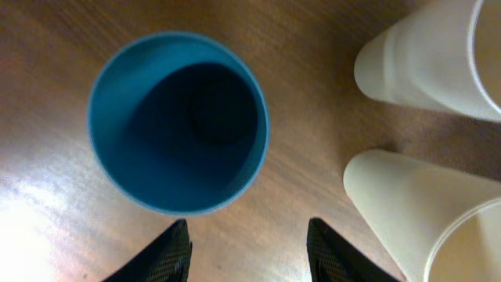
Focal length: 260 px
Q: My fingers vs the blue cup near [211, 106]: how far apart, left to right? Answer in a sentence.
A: In the left-right direction, the blue cup near [211, 106] is displaced from the claw by 1.8in to the left.
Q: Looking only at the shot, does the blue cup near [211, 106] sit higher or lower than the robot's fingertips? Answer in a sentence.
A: The blue cup near [211, 106] is higher in the shot.
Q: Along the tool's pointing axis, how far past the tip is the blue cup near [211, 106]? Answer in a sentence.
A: To be level with the blue cup near [211, 106], the gripper must still advance 8.1in.
